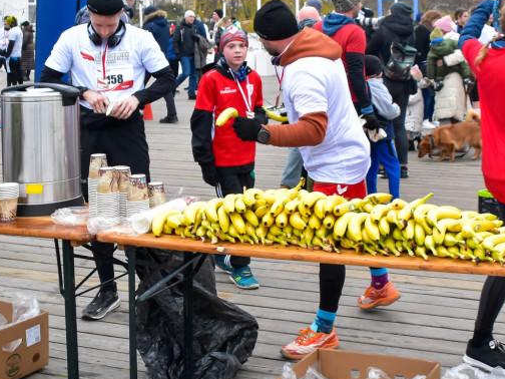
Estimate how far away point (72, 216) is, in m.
3.65
